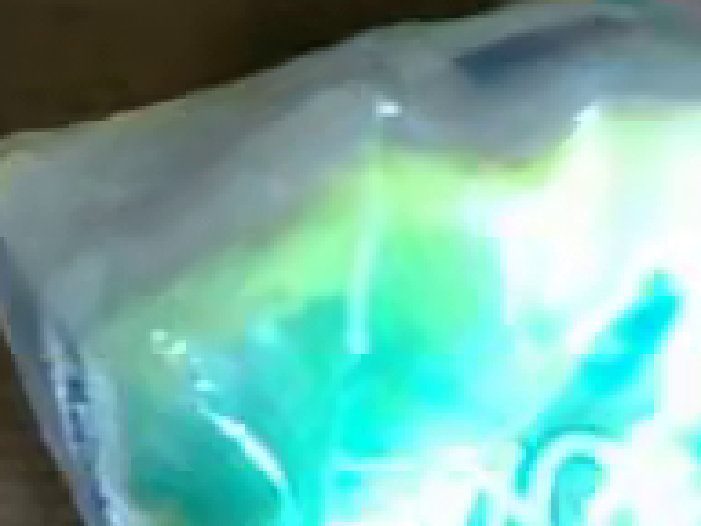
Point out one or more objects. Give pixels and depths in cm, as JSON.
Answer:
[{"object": "small green-and-white packet", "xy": [483, 385], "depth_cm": 8.8}]

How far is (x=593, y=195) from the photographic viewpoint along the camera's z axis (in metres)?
0.085

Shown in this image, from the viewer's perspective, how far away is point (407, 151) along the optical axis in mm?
81

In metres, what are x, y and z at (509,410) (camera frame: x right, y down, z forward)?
(0.012, 0.011, 0.090)

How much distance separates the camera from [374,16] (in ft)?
0.332

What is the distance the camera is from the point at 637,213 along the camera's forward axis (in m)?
0.087

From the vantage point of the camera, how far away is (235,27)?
99 mm

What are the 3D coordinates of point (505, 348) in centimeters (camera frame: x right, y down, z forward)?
(1.1, 0.6, 8.8)

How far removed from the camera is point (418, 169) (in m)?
0.081

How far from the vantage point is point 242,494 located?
7.9 centimetres

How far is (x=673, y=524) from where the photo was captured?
0.319ft
